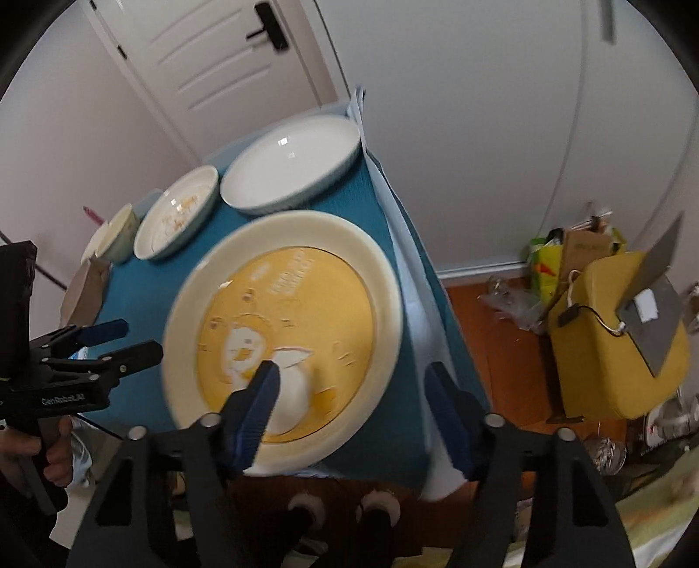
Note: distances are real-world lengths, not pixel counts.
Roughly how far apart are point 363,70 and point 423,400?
19.99 inches

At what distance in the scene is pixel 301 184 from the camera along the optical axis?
289mm

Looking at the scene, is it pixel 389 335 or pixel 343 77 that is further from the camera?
pixel 343 77

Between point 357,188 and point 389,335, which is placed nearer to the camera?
point 389,335

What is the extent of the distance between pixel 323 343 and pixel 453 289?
843 mm

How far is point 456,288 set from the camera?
925 mm

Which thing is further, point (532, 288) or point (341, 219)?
point (532, 288)

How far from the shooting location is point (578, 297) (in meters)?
0.461

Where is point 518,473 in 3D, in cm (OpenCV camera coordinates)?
(4.5, 4.7, 4.9)

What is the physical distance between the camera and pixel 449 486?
0.469 feet

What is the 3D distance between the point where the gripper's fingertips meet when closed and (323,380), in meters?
0.050

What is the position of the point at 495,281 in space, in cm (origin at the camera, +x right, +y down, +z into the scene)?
(52.3, -4.9, 86.0)

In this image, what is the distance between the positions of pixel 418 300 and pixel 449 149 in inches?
18.81

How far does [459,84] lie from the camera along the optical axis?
357mm

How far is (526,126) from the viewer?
1.317 feet

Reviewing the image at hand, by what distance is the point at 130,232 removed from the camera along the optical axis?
345mm

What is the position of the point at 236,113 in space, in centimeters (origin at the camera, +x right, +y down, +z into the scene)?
(-57.8, -93.4, 106.9)

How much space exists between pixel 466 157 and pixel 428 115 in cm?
14.0

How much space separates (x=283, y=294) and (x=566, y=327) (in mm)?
676

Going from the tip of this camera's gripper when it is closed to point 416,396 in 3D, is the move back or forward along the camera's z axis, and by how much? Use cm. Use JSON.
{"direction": "forward", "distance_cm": 2.9}

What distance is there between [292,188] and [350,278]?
160 mm

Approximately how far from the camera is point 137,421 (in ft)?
0.676

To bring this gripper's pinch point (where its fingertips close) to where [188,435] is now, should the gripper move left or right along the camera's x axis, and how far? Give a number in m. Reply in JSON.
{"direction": "left", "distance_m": 0.052}

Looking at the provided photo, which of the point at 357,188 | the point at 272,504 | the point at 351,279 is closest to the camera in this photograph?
the point at 351,279

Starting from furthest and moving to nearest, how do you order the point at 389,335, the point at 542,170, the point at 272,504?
the point at 272,504, the point at 542,170, the point at 389,335

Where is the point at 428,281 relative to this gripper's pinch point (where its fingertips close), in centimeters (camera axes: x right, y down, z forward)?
(4.5, -4.4, 2.3)

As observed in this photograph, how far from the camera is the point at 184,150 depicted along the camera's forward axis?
119.3 cm
